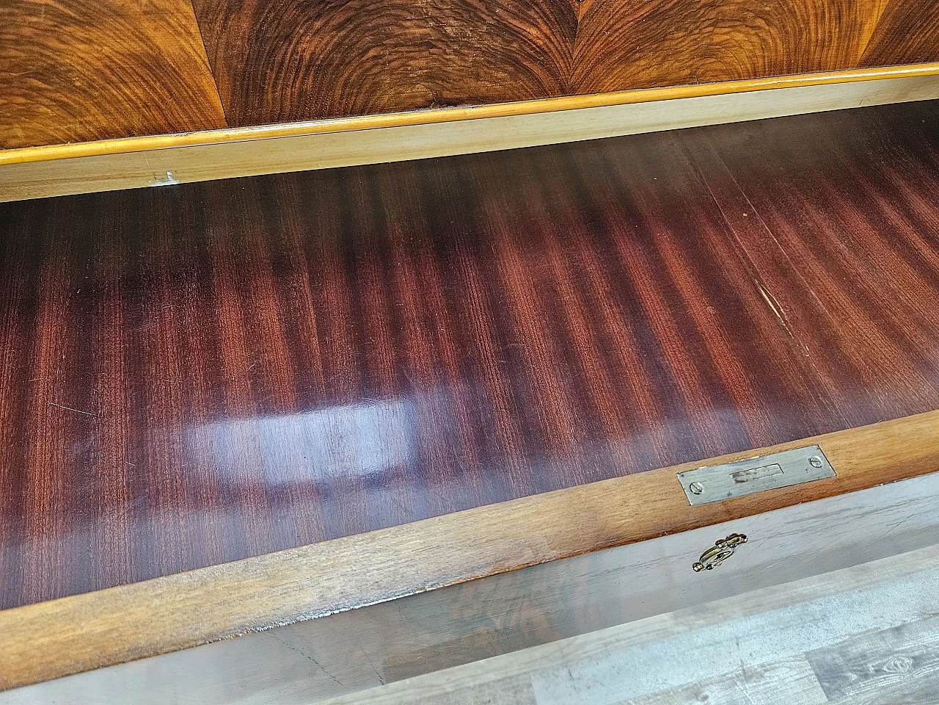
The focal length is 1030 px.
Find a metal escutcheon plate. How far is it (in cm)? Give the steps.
Location: (755, 474)
Edges: (681, 487), (828, 463)
Size in the image = √((828 - 681)² + (487 - 463)²) = 149 px
Actual size ≈ 7.1 cm
Distance from the camera = focal length × actual size / size in the image = 1030 × 7.1 / 149 = 49.1 cm
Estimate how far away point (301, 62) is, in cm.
47.2
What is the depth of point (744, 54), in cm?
52.8
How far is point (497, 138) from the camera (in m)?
0.61
